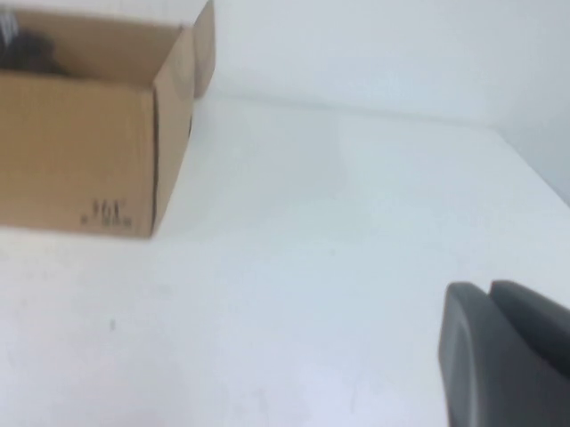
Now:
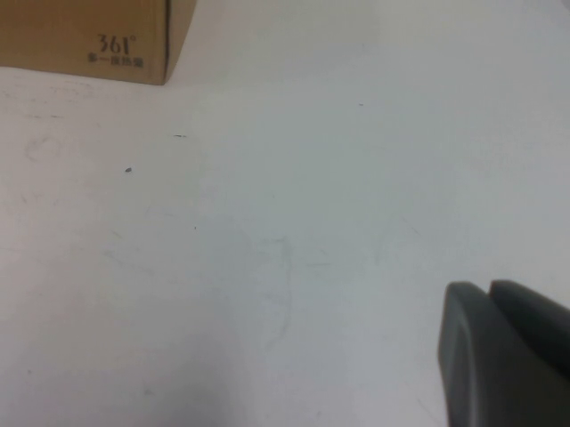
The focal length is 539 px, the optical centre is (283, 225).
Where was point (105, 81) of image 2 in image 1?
[96, 238]
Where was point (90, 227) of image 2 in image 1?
[74, 387]
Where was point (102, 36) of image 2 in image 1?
[95, 200]
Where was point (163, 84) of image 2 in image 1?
[150, 237]
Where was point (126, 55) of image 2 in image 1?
[116, 217]
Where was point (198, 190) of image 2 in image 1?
[179, 344]
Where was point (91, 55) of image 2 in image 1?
[83, 218]
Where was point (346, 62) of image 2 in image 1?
[318, 211]
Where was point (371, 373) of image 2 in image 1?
out of view
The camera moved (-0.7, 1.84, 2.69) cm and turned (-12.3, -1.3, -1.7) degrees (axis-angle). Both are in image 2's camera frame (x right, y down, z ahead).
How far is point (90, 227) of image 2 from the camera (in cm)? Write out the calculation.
Same point in image 1: (74, 387)
Lens distortion: small
Corrected for the turn = (74, 387) rotated by (12.3, 1.3, 1.7) degrees = (93, 260)
Shift in y = 260 - 227 = 33 px
Pixels from centre = 260 - 225 = 35 px
Depth = (focal length * move down - pixels from centre * move ahead) / shift = (539 * 1.84 - 35 * 2.69) / 33 = (991.76 - 94.15) / 33 = 897.61 / 33 = 27.2 cm
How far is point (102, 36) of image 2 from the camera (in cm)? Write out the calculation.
Same point in image 1: (95, 200)
Lens distortion: small
Corrected for the turn = (95, 200) rotated by (12.3, 1.3, 1.7) degrees = (105, 76)
Shift in y = 76 - 36 = 40 px
Pixels from centre = 76 - 225 = -149 px
Depth = (focal length * move down - pixels from centre * move ahead) / shift = (539 * 1.84 - (-149) * 2.69) / 40 = (991.76 - (-400.81)) / 40 = 1392.57 / 40 = 34.8 cm
